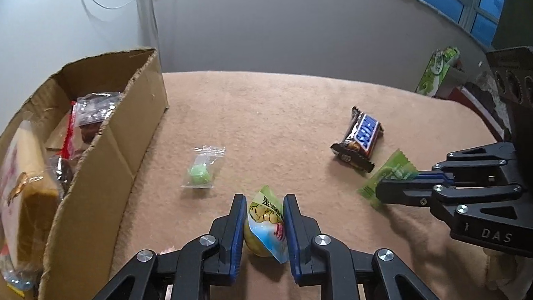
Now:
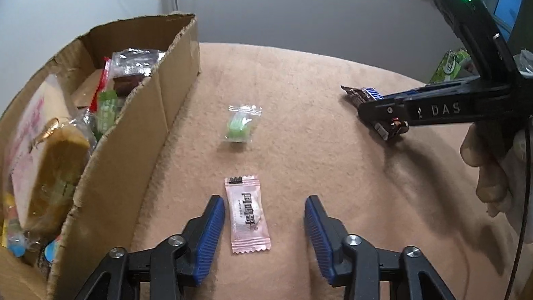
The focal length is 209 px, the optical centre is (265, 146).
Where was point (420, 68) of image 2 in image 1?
[407, 72]
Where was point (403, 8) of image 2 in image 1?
[385, 13]
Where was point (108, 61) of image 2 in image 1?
[74, 106]
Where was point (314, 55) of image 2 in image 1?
[288, 76]
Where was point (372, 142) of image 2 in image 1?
[349, 174]
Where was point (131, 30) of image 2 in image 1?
[99, 67]
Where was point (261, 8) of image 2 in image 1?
[241, 26]
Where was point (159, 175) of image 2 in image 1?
[128, 224]
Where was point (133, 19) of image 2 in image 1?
[99, 56]
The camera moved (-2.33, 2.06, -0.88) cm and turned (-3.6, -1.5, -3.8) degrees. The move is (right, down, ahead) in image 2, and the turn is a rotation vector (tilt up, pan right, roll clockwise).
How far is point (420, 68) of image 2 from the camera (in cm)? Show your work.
In image 1: (407, 72)
Lens distortion: too large to triangulate
Depth by eye: about 67.3 cm
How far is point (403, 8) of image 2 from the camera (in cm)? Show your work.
In image 1: (385, 13)
Lens distortion: too large to triangulate
Depth by eye: about 48.8 cm
